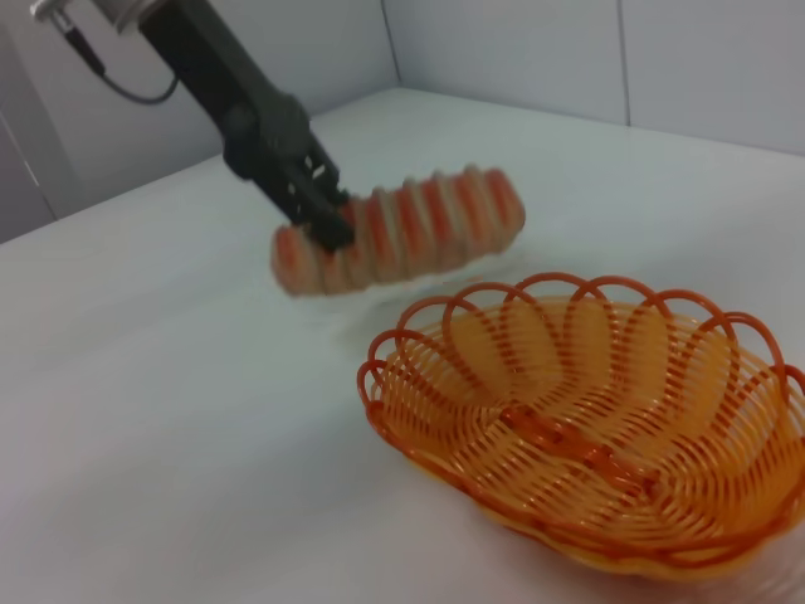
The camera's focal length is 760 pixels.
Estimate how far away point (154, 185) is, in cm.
88.5
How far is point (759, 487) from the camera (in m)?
0.273
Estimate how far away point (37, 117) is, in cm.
86.1
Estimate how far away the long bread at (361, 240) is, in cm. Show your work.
Physical span ≈ 15.1 cm
Edges: (271, 261), (522, 204)
Span in the image = √((522 − 271)² + (261 − 204)²) = 257 px
Distance from the camera = focal length × physical span / span in the image = 760 × 15.1 / 257 = 44.7 cm
